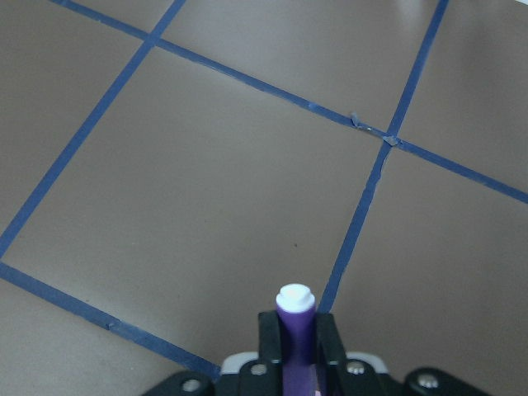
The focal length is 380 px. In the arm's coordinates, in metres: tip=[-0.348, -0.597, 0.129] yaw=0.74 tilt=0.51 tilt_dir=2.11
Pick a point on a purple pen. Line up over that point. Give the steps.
Purple pen: pixel (295, 333)
Spot straight below the gripper: (265, 344)
Error right in the picture ≈ -0.004 m
Error up in the picture ≈ 0.001 m
Picture right, in the arm's axes = (cos(yaw), sin(yaw)) = (cos(0.74), sin(0.74)) = (0.738, 0.674)
Picture up, in the arm's axes = (-sin(yaw), cos(yaw)) = (-0.674, 0.738)
Move = error right * picture right + error up * picture up = -0.004 * (0.738, 0.674) + 0.001 * (-0.674, 0.738) = (-0.004, -0.002) m
Goal = tip + move = (-0.348, -0.597) + (-0.004, -0.002) = (-0.352, -0.599) m
Distance to move = sqrt((-0.004)^2 + (-0.002)^2) = 0.004 m
Lined up before the move (within 0.02 m)? 0.004 < 0.02, so yes
